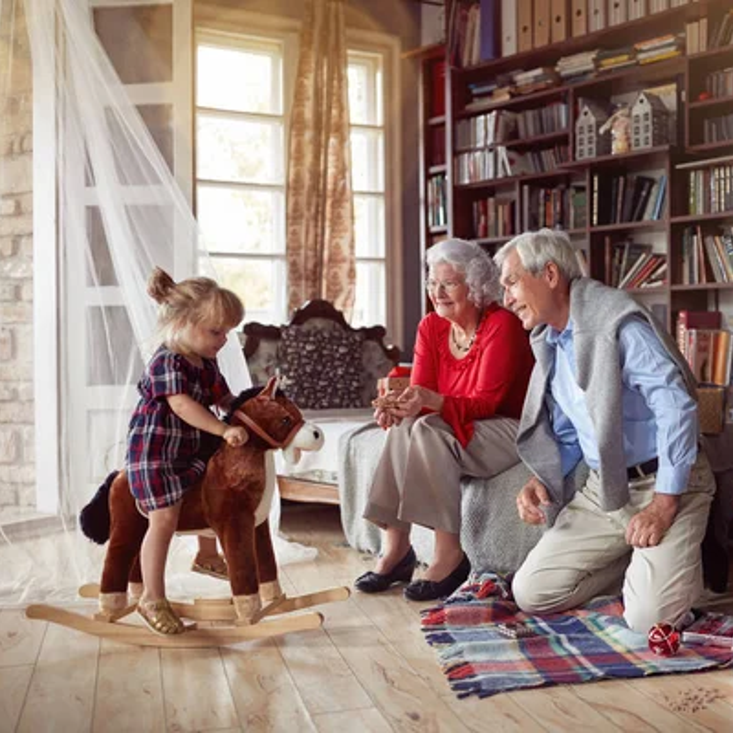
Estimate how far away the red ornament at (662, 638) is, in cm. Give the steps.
Opposite edges: (647, 640), (680, 640)
Real span ≈ 7.6 cm
Apparent span = 680 - 647 = 33 px
Focal length ≈ 1120 px
Depth = focal length · real span / apparent span = 1120 · 7.6 / 33 = 257.9 cm
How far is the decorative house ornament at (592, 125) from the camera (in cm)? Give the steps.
Opposite edges: (588, 99), (588, 160)
Real span ≈ 29.6 cm
Apparent span = 160 - 99 = 61 px
Depth = focal length · real span / apparent span = 1120 · 29.6 / 61 = 543.5 cm
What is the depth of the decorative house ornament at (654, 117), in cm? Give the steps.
Opposite edges: (647, 91), (647, 149)
Real span ≈ 26.6 cm
Apparent span = 149 - 91 = 58 px
Depth = focal length · real span / apparent span = 1120 · 26.6 / 58 = 513.7 cm
